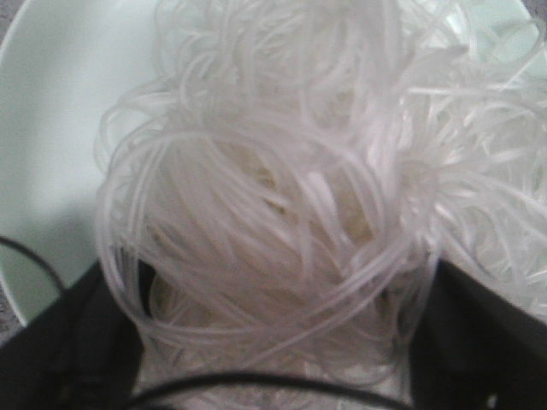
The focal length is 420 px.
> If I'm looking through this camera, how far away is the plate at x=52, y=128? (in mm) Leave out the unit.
129
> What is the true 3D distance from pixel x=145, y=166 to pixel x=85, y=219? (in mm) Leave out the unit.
39
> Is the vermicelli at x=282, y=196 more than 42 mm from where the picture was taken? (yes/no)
yes
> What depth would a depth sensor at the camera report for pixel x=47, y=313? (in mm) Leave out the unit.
78
